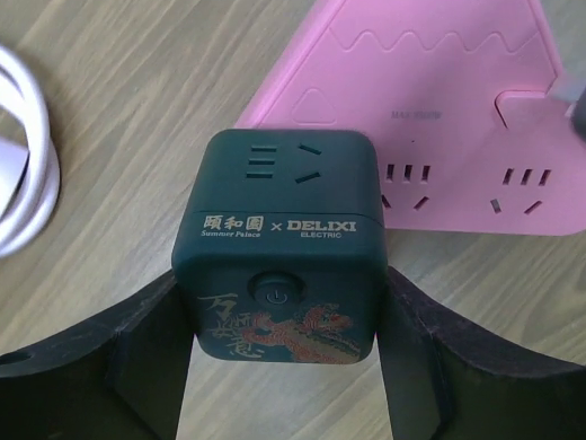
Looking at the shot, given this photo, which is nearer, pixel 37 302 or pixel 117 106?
pixel 117 106

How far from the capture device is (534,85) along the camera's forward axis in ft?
0.433

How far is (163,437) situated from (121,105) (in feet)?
0.499

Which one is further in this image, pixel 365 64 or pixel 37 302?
pixel 37 302

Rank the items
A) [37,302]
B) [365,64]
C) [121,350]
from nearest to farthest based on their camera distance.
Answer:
[121,350], [365,64], [37,302]

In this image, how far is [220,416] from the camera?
0.227m

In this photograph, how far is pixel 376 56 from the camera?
13.2cm

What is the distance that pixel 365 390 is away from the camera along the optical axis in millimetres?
216

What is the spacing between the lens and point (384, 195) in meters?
0.165

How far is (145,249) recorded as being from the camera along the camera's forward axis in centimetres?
21.7

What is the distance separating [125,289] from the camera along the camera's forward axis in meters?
0.222

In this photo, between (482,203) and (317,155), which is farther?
(482,203)

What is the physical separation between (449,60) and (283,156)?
0.057 m

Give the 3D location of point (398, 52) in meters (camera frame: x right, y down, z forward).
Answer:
(0.031, -0.050, 0.130)

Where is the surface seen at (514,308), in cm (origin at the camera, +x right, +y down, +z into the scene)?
(10.3, 4.1, 20.1)

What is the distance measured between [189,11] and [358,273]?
15.0 cm

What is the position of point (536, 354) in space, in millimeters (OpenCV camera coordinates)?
(41, 23, 73)

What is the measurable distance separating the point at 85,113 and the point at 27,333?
4.72 inches

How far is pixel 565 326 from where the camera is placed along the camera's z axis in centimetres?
19.9

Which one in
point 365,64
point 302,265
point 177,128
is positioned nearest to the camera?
point 302,265

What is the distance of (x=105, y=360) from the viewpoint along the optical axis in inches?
3.17

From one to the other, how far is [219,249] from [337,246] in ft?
0.097

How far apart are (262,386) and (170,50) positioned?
0.547ft
